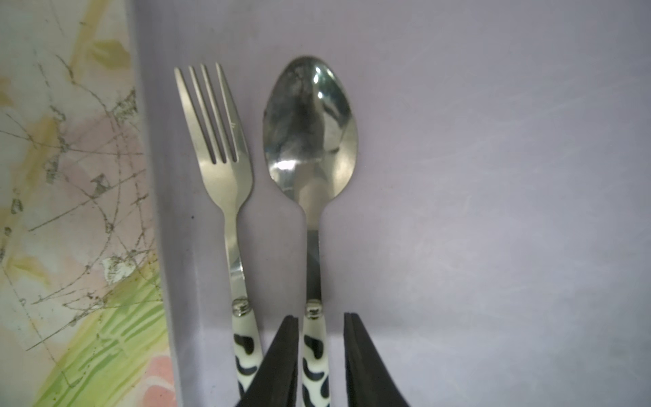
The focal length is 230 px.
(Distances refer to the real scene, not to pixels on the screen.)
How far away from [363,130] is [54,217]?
0.531 feet

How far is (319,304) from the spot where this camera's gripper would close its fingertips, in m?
0.02

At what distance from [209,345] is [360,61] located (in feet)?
0.50

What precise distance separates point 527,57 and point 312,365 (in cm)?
15.6

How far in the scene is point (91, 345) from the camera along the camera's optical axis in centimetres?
12.9

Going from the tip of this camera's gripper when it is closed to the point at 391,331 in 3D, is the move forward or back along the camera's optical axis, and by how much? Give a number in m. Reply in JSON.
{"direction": "forward", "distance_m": 0.020}

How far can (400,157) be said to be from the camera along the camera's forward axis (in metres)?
0.10

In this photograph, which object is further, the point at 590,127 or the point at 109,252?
the point at 109,252

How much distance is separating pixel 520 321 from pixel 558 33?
0.386 feet

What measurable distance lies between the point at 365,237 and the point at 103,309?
147 mm

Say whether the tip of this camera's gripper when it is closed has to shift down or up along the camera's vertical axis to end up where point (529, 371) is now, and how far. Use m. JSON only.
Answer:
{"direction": "down", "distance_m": 0.030}

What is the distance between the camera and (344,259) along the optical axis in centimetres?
11.1

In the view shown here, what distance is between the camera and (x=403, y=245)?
4.25 inches

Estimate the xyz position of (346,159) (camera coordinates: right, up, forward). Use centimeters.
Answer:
(1.1, 1.6, 9.8)

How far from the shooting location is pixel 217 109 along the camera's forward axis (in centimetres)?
10.0

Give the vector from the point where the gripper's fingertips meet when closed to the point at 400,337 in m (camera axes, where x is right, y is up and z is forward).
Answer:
(0.040, -0.015, 0.020)

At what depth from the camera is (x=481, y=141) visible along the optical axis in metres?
0.10

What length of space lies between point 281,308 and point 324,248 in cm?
3.8

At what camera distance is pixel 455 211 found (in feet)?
0.34

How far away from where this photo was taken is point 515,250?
104mm

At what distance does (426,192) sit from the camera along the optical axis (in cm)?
10.3

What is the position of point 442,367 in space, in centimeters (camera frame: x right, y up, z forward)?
(6.1, -8.1, 11.6)

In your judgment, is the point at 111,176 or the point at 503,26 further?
the point at 111,176

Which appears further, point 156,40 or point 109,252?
point 109,252

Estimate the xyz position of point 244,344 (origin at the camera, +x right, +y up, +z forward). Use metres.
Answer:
(-0.038, -0.066, 0.111)
